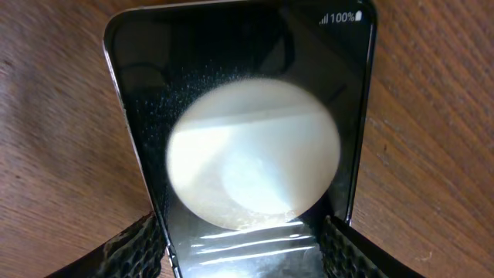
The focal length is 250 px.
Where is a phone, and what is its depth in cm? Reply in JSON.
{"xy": [184, 49], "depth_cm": 6.7}
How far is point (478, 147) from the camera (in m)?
0.10
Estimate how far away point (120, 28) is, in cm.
6.6
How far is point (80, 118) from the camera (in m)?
0.08
